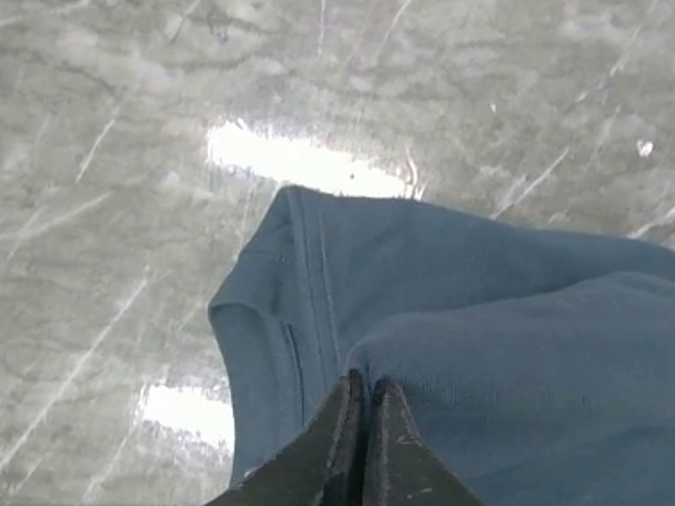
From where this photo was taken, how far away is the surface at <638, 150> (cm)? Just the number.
29.7
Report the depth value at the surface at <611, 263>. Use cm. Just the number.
28.2
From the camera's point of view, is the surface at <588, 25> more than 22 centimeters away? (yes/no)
yes
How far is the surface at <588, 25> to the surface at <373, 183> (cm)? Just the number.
11.4
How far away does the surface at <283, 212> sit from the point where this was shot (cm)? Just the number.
30.1
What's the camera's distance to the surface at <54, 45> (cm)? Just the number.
31.1
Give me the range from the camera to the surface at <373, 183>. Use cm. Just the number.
30.4
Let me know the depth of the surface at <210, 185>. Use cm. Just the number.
30.8
